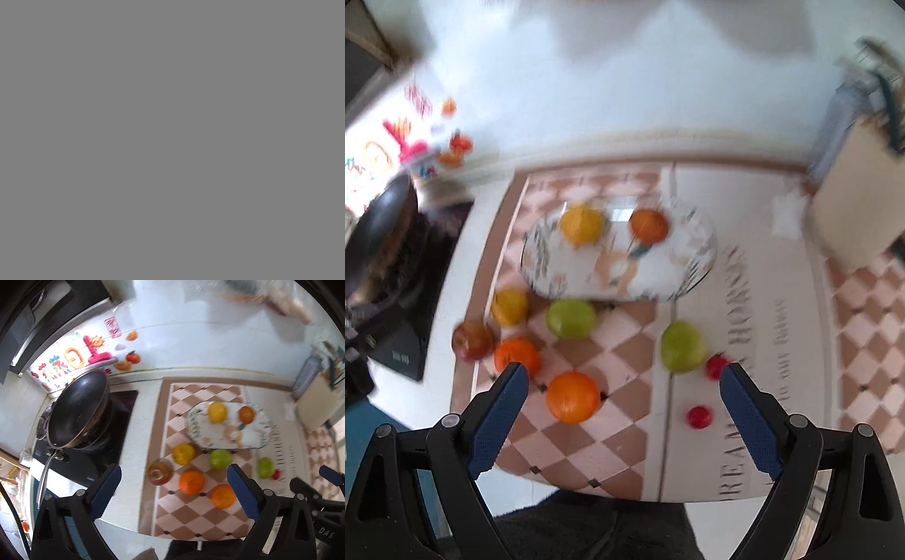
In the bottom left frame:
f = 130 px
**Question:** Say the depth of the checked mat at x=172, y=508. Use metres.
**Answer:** 0.30 metres

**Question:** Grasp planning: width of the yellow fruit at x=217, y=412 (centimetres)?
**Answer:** 6 centimetres

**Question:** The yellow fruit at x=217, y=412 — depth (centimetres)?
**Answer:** 35 centimetres

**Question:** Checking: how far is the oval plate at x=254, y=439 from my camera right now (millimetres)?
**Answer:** 345 millimetres

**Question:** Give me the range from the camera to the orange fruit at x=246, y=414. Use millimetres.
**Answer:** 339 millimetres

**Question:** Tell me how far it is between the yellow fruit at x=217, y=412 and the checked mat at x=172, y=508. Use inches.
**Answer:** 11 inches

